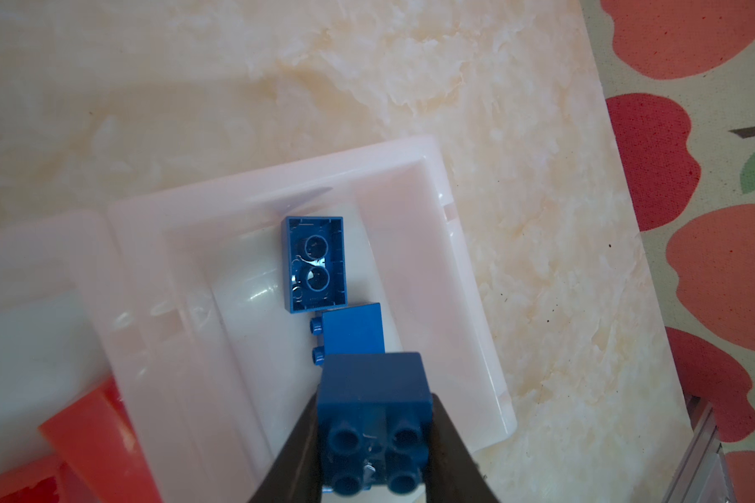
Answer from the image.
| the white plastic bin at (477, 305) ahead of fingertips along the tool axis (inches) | 1.8 |
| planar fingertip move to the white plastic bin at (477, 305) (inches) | 2.0 to the right, then 0.2 up |
